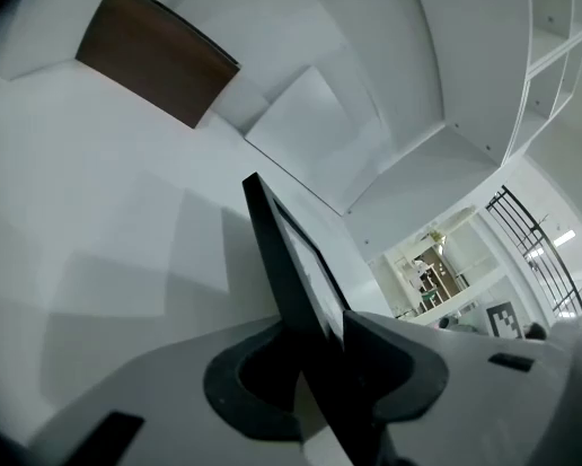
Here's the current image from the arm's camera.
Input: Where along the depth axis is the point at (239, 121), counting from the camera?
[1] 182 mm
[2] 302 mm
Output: 2
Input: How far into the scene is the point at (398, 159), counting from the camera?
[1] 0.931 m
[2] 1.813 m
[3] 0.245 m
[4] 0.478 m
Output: 4
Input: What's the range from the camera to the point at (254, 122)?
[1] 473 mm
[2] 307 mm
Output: 2
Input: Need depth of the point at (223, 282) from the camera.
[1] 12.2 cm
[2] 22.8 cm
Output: 1
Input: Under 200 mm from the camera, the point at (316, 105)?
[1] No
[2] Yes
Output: 1
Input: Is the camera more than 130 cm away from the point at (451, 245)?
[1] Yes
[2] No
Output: 1
